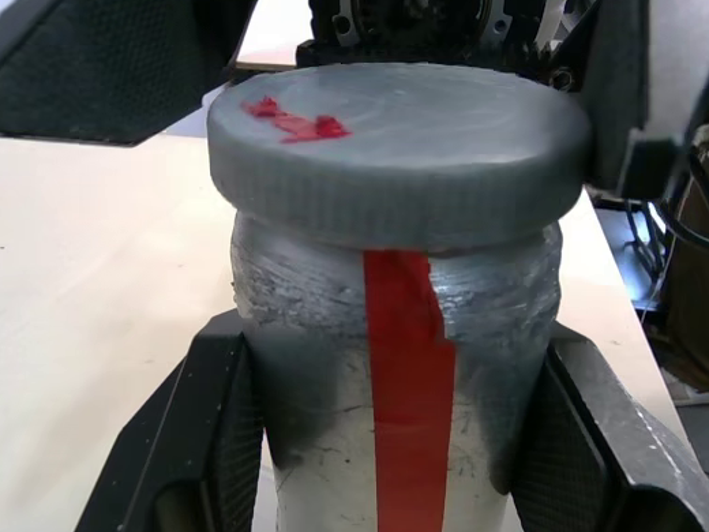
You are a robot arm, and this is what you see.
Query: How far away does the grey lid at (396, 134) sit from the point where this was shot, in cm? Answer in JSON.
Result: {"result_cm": 6.2}
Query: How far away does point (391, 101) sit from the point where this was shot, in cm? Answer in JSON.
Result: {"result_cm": 7.1}
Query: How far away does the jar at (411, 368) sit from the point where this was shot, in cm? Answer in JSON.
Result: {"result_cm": 6.3}
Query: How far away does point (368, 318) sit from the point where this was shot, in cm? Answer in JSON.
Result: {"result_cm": 6.1}
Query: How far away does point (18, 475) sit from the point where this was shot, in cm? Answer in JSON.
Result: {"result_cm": 24.3}
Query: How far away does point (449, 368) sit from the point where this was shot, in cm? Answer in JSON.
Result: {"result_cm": 6.3}
